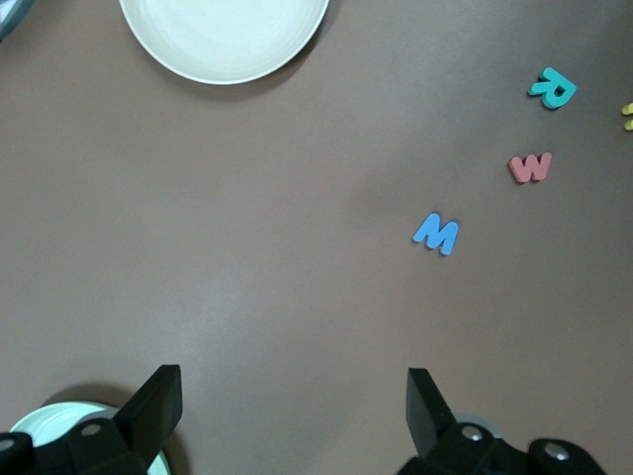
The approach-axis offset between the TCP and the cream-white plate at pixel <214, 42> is 22 cm.
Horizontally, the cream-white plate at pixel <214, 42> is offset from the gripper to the left.
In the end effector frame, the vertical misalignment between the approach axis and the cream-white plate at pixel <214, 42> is 24 cm up.
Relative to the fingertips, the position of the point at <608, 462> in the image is lower.
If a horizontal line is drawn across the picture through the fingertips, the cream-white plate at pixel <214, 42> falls above it.
